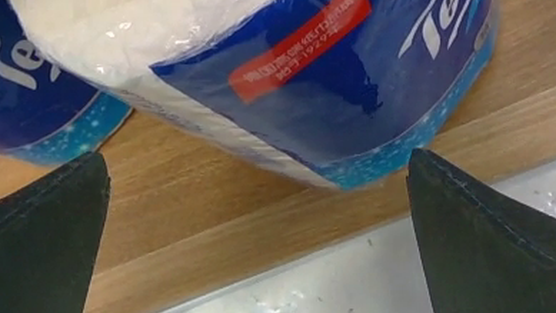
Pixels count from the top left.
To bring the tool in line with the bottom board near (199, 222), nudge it left.
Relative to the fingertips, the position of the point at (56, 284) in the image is lower.
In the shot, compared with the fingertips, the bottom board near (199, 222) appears lower.
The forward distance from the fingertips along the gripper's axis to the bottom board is 1.8 cm.
